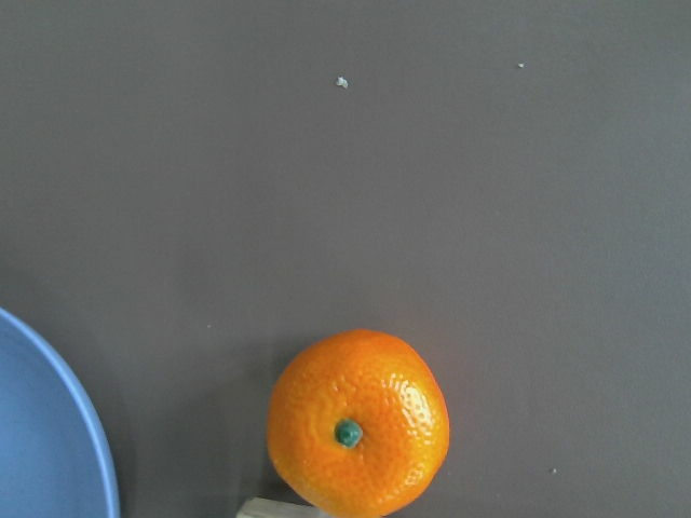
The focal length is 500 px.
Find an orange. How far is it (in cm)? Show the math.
Pixel: (358, 431)
Edge pixels: (275, 467), (437, 386)
Size in the image = √((437 - 275)² + (467 - 386)²) = 181 px
True size ≈ 6.8 cm
Depth = focal length × true size / size in the image = 500 × 6.8 / 181 = 18.8 cm
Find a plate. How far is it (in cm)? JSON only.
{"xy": [56, 461], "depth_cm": 24.9}
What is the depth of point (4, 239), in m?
0.267
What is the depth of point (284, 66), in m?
0.250
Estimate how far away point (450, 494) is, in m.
0.225
